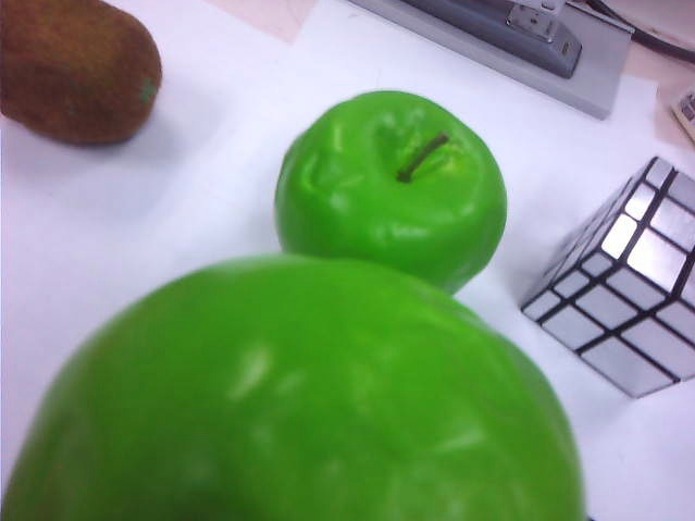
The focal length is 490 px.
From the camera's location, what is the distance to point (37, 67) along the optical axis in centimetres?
17.8

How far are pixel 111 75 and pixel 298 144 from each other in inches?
3.20

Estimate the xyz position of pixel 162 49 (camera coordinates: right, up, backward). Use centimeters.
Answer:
(-9.3, 10.6, -25.1)

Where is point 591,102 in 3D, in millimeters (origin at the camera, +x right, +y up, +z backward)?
(137, 89, -278)

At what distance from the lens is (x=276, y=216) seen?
16.6 cm

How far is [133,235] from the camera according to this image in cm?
20.0

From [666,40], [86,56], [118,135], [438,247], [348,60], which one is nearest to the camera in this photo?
[438,247]

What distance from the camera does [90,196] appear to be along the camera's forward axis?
205mm

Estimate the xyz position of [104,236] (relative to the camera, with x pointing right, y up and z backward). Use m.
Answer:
(-0.096, 0.009, -0.198)

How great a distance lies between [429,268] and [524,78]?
18.9 cm

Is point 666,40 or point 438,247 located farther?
point 666,40

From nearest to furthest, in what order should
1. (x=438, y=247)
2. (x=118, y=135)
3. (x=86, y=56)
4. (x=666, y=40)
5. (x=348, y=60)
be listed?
(x=438, y=247) → (x=86, y=56) → (x=118, y=135) → (x=348, y=60) → (x=666, y=40)

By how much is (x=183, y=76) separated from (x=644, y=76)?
0.271 metres

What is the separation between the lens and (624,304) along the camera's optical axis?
0.171m

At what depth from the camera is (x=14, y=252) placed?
189 millimetres

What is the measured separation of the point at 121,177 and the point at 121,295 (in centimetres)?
5.5

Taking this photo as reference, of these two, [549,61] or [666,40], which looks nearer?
[549,61]

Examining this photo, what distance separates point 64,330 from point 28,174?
7.3cm

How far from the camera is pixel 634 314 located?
171 mm

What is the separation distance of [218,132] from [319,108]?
0.171ft

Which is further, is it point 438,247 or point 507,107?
point 507,107

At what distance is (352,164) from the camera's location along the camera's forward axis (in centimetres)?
14.8

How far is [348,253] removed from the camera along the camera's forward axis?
0.146 m
